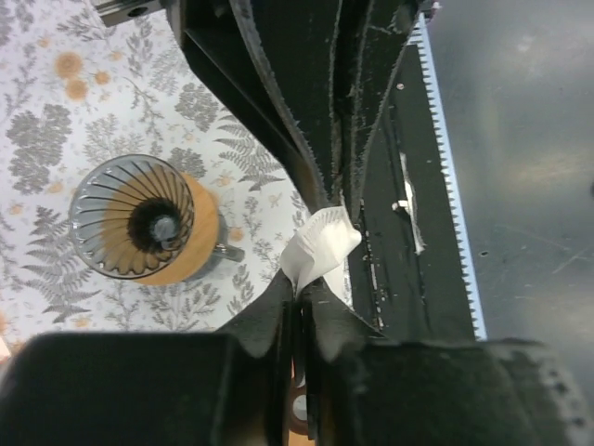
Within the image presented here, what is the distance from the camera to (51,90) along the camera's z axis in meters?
0.51

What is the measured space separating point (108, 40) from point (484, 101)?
1.760 feet

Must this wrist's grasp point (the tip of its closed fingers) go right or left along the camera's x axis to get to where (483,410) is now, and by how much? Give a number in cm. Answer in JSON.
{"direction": "right", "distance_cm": 1.7}

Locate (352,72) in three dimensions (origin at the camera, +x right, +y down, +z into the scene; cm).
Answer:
(1.2, -3.5, 8.4)

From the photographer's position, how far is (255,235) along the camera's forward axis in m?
0.47

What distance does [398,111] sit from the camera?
0.49 m

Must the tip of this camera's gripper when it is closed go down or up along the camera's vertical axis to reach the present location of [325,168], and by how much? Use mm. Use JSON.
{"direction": "up", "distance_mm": 35}

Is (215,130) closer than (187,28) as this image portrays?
No

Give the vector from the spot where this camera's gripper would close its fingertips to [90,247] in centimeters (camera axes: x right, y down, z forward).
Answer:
(-18.4, 0.1, 16.8)

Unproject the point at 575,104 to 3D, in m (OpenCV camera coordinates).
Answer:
(0.372, -0.162, 0.489)

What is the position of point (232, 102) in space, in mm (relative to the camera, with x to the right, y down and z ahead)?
(-23, -40, 120)

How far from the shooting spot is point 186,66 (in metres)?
0.51

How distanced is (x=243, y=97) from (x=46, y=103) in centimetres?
52.8

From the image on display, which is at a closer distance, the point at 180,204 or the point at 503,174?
the point at 180,204

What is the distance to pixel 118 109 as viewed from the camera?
50.0 centimetres

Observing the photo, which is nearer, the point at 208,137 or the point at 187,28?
the point at 187,28

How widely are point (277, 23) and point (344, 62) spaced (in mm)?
23

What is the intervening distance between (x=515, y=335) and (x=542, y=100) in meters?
0.32

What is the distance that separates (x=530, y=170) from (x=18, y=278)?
0.68 metres

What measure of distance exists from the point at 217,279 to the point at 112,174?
0.622ft

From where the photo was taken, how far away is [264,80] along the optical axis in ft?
0.26

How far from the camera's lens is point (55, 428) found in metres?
0.03

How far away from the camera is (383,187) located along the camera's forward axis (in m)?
0.47

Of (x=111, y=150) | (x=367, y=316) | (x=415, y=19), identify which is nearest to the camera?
(x=415, y=19)

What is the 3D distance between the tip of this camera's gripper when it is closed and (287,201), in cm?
33.2

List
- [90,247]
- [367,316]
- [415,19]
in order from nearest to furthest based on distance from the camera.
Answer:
1. [415,19]
2. [90,247]
3. [367,316]

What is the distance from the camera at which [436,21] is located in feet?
1.68
